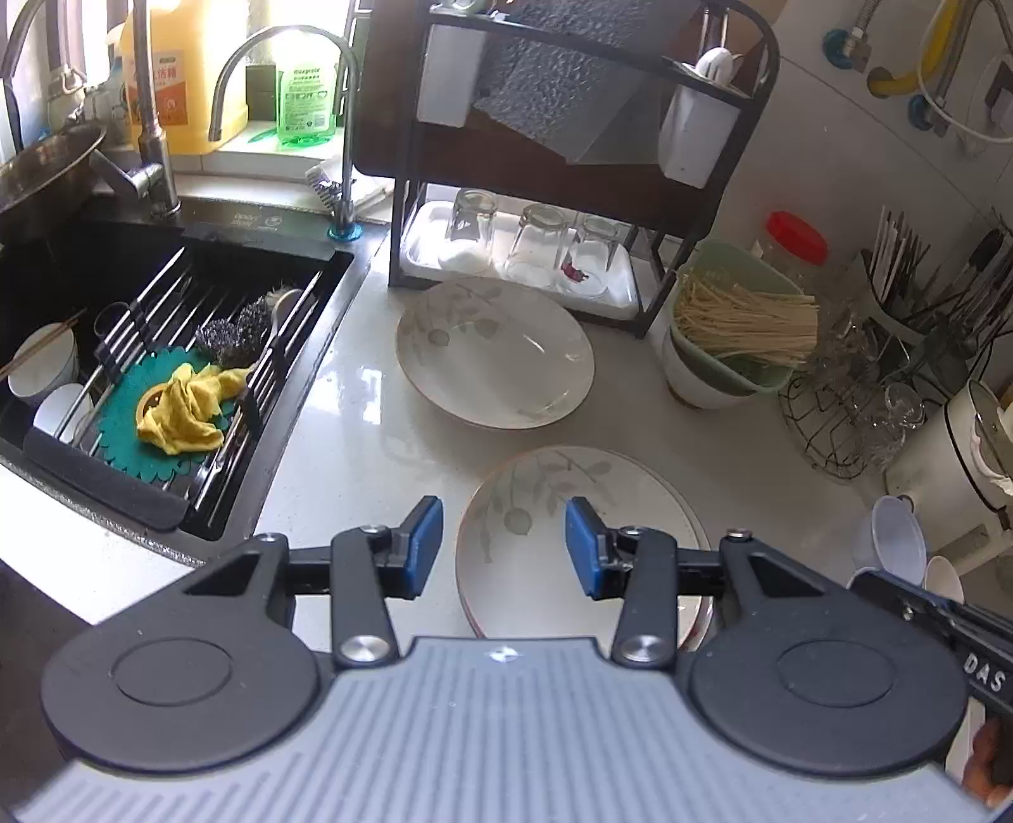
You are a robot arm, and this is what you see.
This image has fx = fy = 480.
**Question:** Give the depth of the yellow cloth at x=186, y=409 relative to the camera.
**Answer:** roughly 406 mm

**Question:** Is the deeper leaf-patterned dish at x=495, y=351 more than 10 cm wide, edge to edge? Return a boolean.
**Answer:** true

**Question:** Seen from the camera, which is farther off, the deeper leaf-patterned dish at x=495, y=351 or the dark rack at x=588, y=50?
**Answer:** the deeper leaf-patterned dish

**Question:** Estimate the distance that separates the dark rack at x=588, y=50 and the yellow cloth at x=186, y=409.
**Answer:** roughly 498 mm

